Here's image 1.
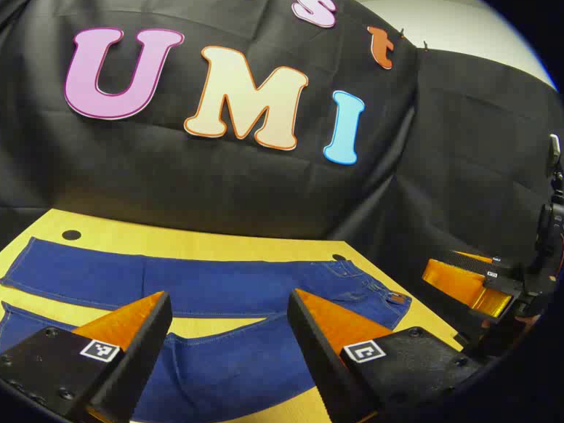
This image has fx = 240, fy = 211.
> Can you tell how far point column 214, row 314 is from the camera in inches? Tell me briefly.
Maybe 14.3 inches.
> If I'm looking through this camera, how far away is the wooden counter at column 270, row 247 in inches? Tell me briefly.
Approximately 26.5 inches.
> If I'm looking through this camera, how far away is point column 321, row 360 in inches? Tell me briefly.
Maybe 3.3 inches.
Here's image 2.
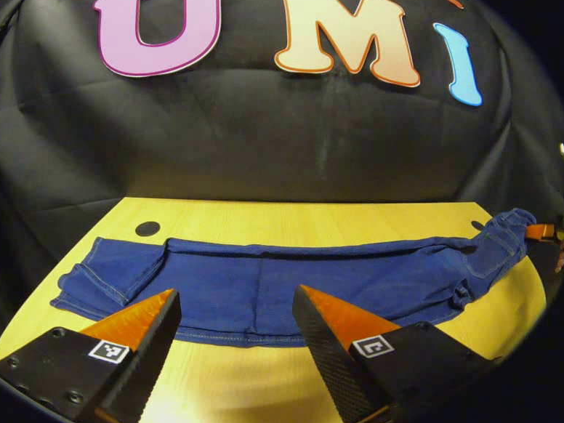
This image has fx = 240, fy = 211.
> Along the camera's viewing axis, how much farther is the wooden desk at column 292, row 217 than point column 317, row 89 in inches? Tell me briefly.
It's 4.8 inches farther away.
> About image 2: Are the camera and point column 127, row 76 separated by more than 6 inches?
yes
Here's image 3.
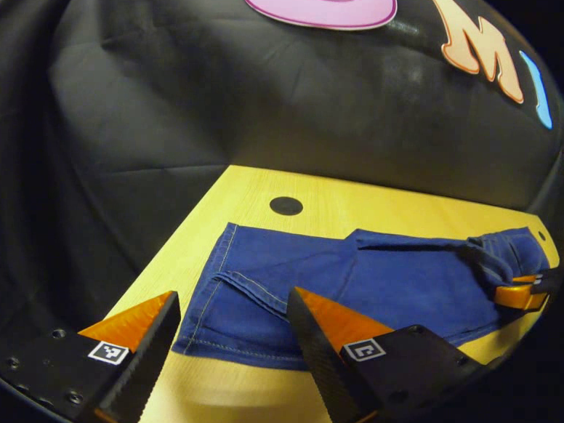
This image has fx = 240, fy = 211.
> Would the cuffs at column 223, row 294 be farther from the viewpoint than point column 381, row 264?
no
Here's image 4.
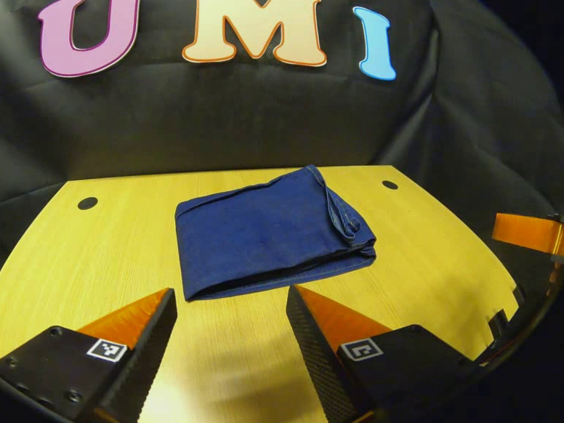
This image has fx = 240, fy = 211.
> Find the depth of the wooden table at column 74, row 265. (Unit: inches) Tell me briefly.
About 11.0 inches.
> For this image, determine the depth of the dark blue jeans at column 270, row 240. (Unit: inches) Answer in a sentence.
The camera is 16.0 inches from the dark blue jeans at column 270, row 240.
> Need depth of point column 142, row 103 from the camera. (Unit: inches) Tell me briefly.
15.9 inches.
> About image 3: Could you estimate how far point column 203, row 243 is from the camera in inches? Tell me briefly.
11.3 inches, roughly.
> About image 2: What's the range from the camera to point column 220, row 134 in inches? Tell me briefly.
About 17.1 inches.
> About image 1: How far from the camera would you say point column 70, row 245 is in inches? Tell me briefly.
It's about 14.0 inches away.
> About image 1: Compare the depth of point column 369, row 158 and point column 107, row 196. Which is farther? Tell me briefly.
Point column 369, row 158 is the more distant one.
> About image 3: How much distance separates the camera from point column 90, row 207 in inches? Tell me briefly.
Somewhere near 17.4 inches.
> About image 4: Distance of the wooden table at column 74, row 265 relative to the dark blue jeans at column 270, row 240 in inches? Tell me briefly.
Roughly 14.4 inches.
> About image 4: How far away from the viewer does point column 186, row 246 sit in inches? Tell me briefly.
Roughly 14.8 inches.
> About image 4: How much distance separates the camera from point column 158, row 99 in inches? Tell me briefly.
About 16.3 inches from the camera.
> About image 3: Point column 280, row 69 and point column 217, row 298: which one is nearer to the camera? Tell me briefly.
That's point column 217, row 298.
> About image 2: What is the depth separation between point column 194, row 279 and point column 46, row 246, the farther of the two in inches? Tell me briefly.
5.1 inches more distance.
